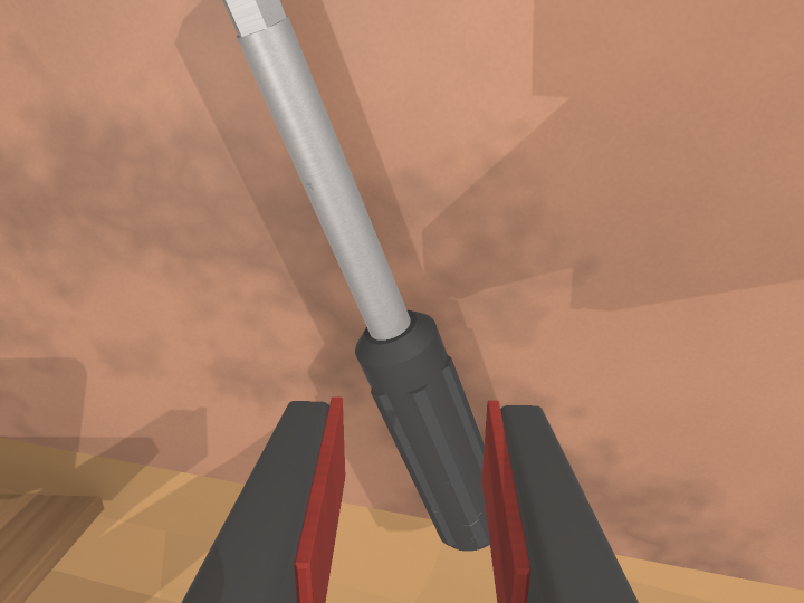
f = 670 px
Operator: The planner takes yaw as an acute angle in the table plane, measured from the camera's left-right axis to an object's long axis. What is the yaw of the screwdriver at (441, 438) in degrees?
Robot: 71°
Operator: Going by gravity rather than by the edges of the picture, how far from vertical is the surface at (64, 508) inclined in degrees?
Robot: 13°
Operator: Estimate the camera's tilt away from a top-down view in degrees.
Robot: 36°
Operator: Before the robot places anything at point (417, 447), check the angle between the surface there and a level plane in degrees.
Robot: 10°
